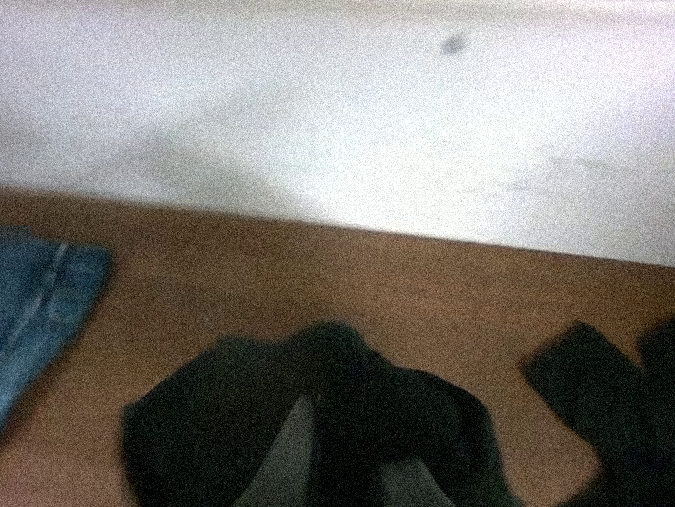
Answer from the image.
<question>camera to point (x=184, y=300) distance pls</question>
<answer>70.2 centimeters</answer>
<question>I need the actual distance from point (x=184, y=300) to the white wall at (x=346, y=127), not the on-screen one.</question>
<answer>35.8 centimeters</answer>
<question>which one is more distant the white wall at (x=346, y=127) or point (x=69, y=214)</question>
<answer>point (x=69, y=214)</answer>
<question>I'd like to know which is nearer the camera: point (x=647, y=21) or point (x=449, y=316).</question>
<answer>point (x=647, y=21)</answer>
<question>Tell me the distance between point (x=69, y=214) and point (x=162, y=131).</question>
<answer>29.2 centimeters</answer>
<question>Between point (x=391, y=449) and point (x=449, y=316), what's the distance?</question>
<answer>61.9 centimeters</answer>
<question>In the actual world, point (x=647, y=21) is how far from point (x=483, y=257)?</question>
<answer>37.8 centimeters</answer>
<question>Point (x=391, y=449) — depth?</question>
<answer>6.7 centimeters</answer>
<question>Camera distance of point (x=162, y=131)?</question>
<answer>66.1 centimeters</answer>
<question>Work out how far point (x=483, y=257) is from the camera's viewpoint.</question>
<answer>71.7 centimeters</answer>
